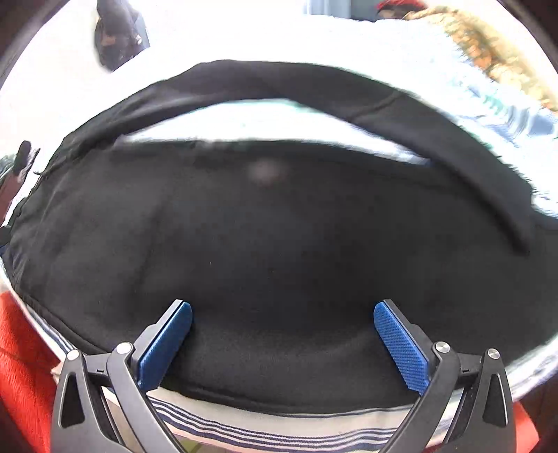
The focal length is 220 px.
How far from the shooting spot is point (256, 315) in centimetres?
12.8

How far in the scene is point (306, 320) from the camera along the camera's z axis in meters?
0.125

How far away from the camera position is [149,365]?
2.45 inches

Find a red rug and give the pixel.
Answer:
(21, 366)

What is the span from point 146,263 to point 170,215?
0.043 m

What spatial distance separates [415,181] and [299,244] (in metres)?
0.121

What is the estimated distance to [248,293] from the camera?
133 millimetres

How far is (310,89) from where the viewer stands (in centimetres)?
22.6

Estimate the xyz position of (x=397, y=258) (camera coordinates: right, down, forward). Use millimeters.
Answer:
(82, 14, 137)

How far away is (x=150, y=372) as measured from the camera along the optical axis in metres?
0.061

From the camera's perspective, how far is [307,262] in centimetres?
13.8

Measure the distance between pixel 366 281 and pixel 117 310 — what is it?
0.607ft

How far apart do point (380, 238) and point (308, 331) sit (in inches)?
3.18

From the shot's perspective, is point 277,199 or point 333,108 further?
point 333,108

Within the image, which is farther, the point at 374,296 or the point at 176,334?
the point at 374,296

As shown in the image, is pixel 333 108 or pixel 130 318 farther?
pixel 333 108

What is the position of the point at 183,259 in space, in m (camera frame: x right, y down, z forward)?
(-0.070, 0.015, 0.142)

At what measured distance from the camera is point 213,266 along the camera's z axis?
0.140 meters
